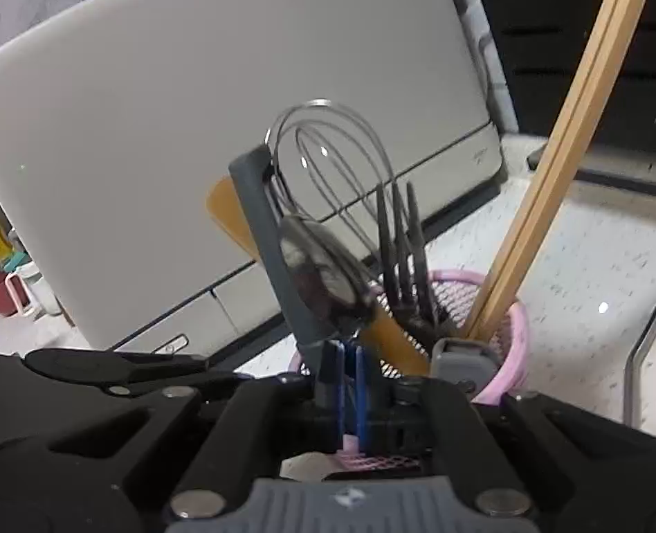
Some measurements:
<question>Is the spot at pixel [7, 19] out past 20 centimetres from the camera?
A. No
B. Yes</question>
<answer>B</answer>
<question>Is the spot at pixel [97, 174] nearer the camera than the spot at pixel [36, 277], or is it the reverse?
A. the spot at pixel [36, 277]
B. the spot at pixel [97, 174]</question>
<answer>B</answer>
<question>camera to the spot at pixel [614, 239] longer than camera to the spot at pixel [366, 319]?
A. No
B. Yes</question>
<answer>B</answer>
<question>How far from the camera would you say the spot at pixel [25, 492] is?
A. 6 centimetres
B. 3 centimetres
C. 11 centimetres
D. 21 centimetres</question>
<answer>A</answer>
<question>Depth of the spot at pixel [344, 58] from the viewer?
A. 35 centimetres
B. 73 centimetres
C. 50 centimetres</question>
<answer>A</answer>
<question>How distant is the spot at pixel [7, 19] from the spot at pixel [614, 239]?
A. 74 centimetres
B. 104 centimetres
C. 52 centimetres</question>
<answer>C</answer>
